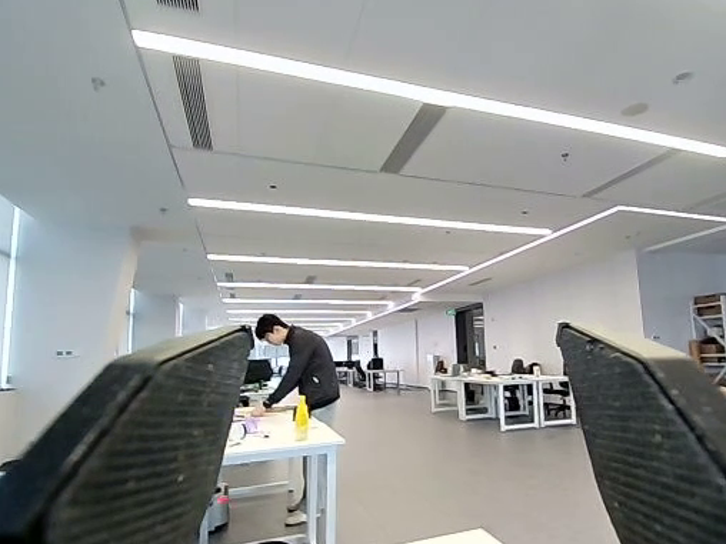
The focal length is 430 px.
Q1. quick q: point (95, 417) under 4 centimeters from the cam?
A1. no

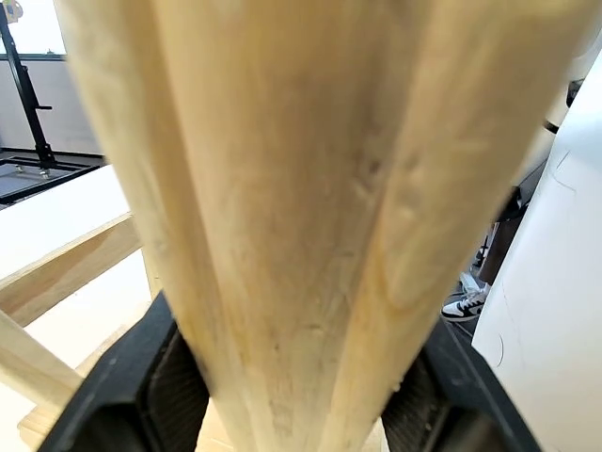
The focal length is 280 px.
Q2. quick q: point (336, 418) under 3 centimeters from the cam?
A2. no

